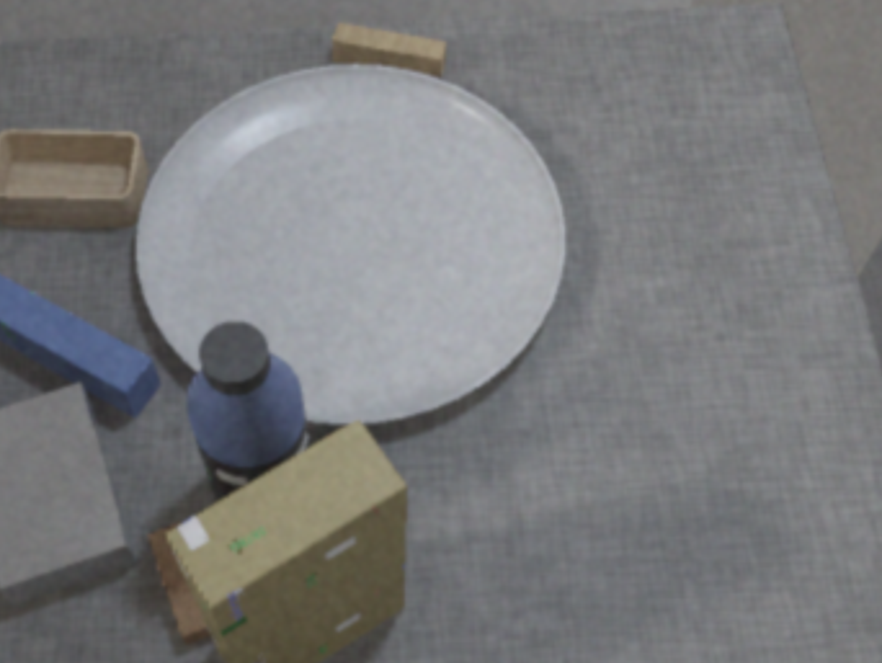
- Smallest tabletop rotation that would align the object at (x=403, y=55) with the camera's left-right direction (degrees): 13
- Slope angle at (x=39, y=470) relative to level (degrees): 0
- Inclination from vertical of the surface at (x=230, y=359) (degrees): 90
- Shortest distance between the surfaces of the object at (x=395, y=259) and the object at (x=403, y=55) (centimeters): 1.2
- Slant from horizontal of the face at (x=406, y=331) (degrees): 0
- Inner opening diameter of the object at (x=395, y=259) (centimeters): 24.2
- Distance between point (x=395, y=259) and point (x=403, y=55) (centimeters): 14.2
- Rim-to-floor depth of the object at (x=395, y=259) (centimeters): 1.7
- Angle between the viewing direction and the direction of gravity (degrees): 29
